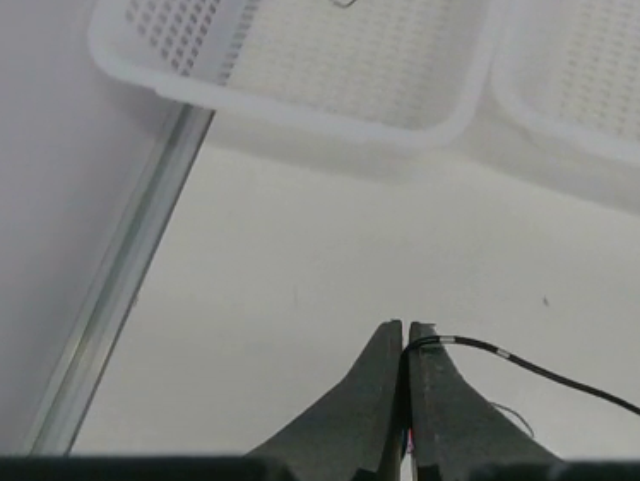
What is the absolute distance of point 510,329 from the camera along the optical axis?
471 millimetres

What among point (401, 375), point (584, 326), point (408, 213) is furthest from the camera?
point (408, 213)

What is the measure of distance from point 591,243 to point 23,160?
39.4cm

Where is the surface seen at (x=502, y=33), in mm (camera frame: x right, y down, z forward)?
(119, -135, 429)

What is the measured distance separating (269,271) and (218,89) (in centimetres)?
14.0

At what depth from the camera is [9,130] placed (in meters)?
0.437

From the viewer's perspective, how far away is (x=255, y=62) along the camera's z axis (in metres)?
0.559

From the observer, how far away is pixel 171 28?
20.14 inches

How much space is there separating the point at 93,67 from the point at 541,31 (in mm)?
327

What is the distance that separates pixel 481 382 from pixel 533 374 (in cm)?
3.7

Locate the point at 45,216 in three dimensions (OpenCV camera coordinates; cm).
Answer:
(-18.7, -1.6, 49.2)

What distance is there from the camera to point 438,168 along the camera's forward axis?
517 millimetres

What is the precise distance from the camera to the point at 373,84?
54.0cm

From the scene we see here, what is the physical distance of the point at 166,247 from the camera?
1.736 feet

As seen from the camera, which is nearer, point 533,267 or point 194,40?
point 533,267

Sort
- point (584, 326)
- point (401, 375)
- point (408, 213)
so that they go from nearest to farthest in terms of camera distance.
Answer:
point (401, 375), point (584, 326), point (408, 213)

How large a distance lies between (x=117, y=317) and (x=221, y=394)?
0.101 meters

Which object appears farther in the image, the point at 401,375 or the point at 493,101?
the point at 493,101

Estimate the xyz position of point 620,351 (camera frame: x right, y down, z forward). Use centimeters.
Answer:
(21.4, 8.0, 45.4)

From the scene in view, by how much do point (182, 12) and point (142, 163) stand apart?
0.123 metres

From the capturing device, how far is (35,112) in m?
0.453

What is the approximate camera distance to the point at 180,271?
522 mm
